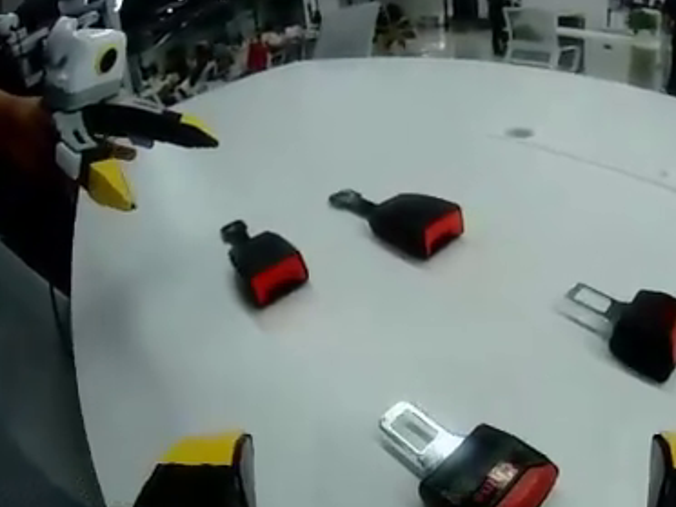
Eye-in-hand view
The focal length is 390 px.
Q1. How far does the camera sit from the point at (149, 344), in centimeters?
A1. 29.9

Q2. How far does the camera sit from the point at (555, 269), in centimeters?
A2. 25.9

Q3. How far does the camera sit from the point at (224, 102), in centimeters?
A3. 133.9

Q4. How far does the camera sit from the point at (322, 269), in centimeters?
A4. 32.6

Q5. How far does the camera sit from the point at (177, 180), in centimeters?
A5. 65.4

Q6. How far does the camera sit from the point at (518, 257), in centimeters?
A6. 28.2

